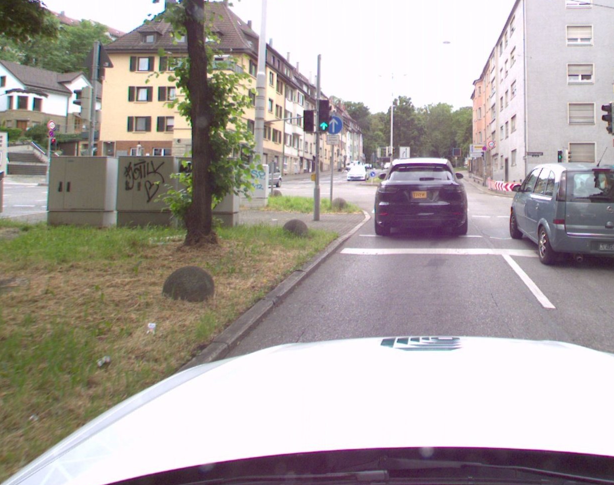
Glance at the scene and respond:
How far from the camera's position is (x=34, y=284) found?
5.88 metres

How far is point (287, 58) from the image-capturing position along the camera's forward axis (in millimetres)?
73616

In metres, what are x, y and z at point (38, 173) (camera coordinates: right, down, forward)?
(-20.16, -5.69, 42.91)

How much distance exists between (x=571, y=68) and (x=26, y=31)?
3127 cm

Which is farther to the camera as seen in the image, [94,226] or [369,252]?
[94,226]

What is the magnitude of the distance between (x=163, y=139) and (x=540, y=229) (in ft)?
157

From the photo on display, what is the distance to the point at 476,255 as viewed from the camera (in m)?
7.57

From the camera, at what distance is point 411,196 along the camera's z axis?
9.29m

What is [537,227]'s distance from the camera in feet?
24.1

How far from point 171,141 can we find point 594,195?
48.2 metres

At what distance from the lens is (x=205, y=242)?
24.7 ft

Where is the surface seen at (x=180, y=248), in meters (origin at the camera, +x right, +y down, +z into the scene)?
(-1.66, 0.03, 7.43)

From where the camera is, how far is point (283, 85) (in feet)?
196

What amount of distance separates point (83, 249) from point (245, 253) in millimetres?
2044

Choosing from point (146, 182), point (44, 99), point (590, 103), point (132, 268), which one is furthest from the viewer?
point (44, 99)

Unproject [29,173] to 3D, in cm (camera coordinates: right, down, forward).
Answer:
(-2066, -562, 4258)

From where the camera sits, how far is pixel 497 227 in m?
10.8

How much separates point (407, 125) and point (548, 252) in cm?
5108

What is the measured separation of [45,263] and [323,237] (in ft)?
13.7

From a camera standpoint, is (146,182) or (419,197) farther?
(146,182)

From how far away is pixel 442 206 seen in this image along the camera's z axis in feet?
29.9

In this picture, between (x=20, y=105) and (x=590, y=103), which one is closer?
(x=590, y=103)

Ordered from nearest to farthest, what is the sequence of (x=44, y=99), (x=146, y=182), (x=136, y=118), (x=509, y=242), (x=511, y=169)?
(x=509, y=242) < (x=146, y=182) < (x=511, y=169) < (x=136, y=118) < (x=44, y=99)
